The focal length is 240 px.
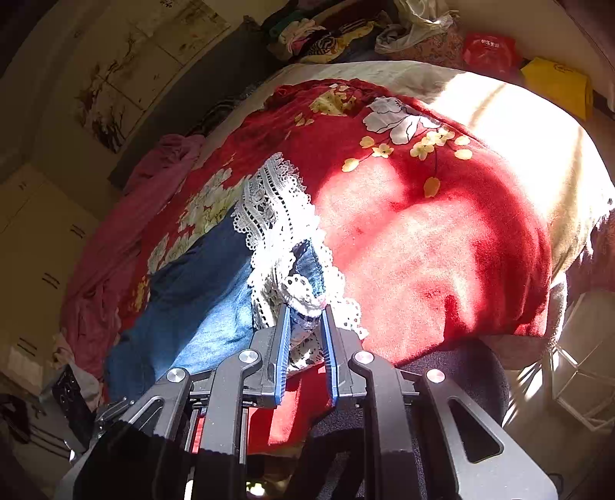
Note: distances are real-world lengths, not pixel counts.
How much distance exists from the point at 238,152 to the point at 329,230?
1.379 ft

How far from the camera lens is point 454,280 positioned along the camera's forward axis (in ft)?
0.338

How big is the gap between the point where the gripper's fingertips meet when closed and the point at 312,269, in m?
0.028

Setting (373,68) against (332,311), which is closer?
(332,311)

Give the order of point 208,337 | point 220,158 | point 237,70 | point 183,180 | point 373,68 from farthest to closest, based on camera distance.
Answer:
point 237,70 > point 183,180 > point 220,158 > point 373,68 > point 208,337

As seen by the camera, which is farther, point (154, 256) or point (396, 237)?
point (154, 256)

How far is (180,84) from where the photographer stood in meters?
1.528

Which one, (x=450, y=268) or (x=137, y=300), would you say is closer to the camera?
(x=450, y=268)

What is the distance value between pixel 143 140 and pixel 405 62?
2442 mm

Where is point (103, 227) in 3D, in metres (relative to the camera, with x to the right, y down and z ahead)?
(-0.845, -0.108, 0.717)

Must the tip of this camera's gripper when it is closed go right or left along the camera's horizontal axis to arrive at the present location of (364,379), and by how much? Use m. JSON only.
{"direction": "right", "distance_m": 0.019}

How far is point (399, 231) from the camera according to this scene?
0.459 feet

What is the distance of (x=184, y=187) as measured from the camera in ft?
2.322

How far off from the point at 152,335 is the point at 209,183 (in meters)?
0.359

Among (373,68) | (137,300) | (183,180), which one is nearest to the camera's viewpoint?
(373,68)

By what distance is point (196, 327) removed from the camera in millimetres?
221

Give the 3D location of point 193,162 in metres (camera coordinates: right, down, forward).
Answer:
(-0.621, -0.503, 1.142)

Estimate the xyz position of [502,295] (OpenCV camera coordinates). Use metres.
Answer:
(0.109, 0.024, 0.095)

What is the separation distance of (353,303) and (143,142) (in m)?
2.581

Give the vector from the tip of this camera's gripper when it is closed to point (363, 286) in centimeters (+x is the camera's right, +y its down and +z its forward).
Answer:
(3.3, -1.6, 0.8)

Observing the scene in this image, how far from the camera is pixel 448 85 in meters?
0.193

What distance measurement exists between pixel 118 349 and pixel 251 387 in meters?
0.441

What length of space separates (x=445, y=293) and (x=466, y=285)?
12mm

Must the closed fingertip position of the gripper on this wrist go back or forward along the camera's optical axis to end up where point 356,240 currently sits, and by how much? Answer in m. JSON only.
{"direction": "forward", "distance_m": 0.033}

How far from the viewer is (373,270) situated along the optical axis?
137 millimetres

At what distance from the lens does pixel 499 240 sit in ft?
0.315

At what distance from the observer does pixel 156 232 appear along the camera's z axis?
2.329ft
